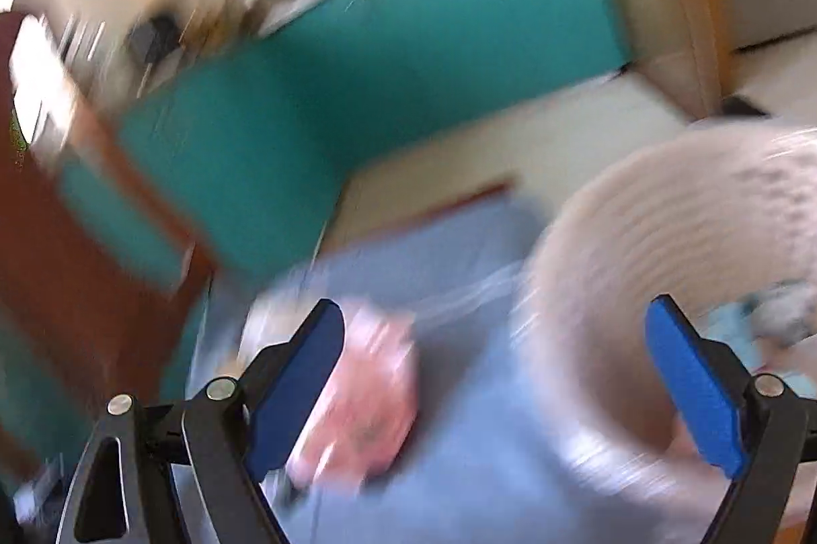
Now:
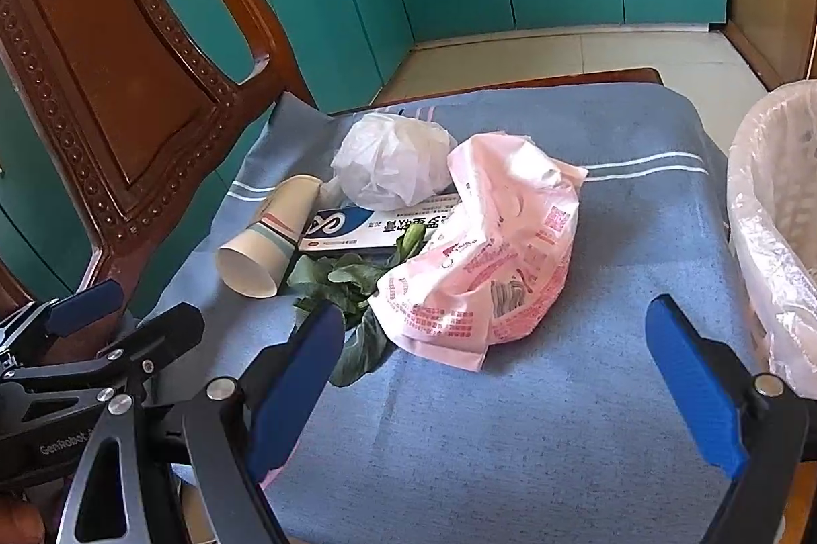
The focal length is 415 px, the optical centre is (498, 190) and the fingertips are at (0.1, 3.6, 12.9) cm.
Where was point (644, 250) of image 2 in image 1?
[479, 372]
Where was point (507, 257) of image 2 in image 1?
[354, 408]
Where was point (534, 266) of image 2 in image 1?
[381, 409]
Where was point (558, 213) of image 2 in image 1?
[390, 364]
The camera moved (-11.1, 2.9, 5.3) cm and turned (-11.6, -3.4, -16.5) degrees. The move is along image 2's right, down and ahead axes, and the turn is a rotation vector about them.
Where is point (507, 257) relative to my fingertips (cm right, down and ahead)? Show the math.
In image 1: (354, 408)
Lens distortion: too large to triangulate
Depth by eye ≈ 20.1 cm
Right of the camera = (x − centre x) × depth / focal length = (507 − 498) × 20.1 / 415 = 0.4 cm
Down from the camera = (y − centre y) × depth / focal length = (257 − 190) × 20.1 / 415 = 3.2 cm
Offset = (right, down, depth) − fingertips = (0.4, 3.2, 20.1) − (0.1, 3.6, 12.9) = (0.3, -0.4, 7.2) cm
Would closing now pinch that exact spot? no
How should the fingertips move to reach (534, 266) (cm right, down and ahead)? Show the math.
In image 1: (381, 409)
Lens distortion: too large to triangulate
Depth by eye ≈ 21.1 cm
Right of the camera = (x − centre x) × depth / focal length = (534 − 498) × 21.1 / 415 = 1.8 cm
Down from the camera = (y − centre y) × depth / focal length = (266 − 190) × 21.1 / 415 = 3.9 cm
Offset = (right, down, depth) − fingertips = (1.8, 3.9, 21.1) − (0.1, 3.6, 12.9) = (1.7, 0.3, 8.2) cm
Would closing now pinch that exact spot? no
